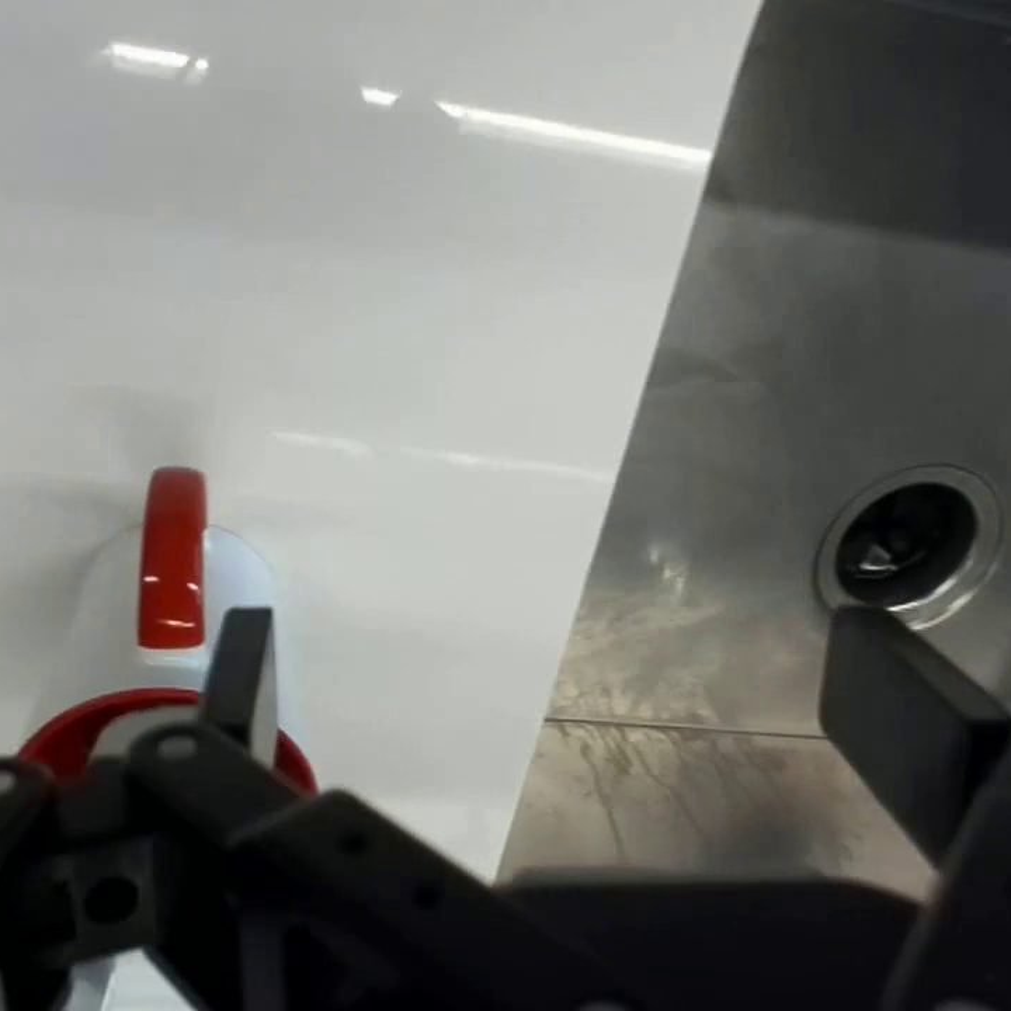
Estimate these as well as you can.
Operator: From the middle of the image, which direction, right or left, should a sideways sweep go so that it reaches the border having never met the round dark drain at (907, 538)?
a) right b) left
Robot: b)
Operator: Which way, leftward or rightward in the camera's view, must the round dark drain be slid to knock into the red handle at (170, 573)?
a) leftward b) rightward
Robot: a)
